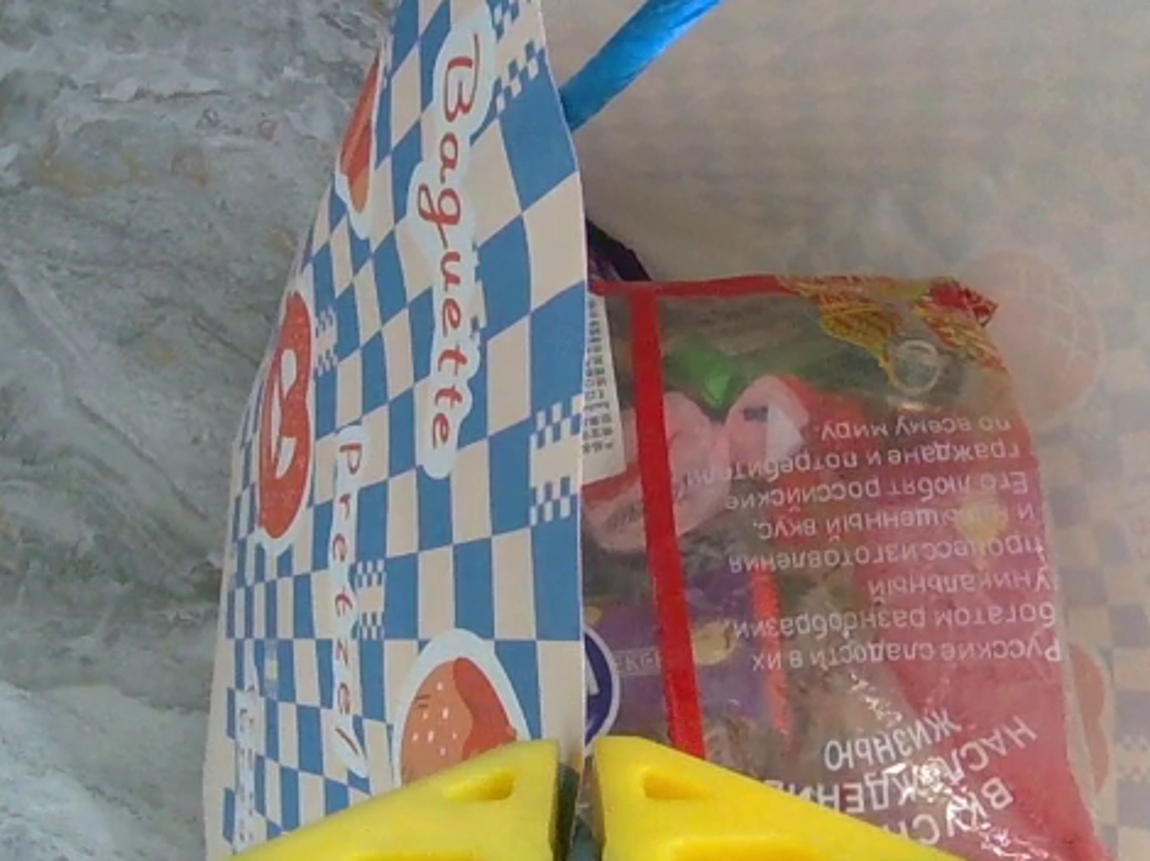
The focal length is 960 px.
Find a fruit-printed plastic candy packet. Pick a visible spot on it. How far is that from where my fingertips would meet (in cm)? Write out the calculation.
Where the fingertips would meet: at (571, 788), depth ≈ 9.3 cm
Fruit-printed plastic candy packet: at (820, 583), depth ≈ 21.8 cm
Ahead = object depth - fingertip depth = 21.8 - 9.3 = 12.5 cm
Right of the fingertips ≈ 5.8 cm
Down from the fingertips ≈ 0.0 cm
Distance = √(ahead² + right² + down²) = √(12.5² + 5.8² + 0.0²) = 13.8 cm
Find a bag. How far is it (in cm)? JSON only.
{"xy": [1021, 77], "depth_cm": 23.7}
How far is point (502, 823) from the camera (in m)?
0.072
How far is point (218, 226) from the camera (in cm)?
35.7
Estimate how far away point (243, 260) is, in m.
0.359
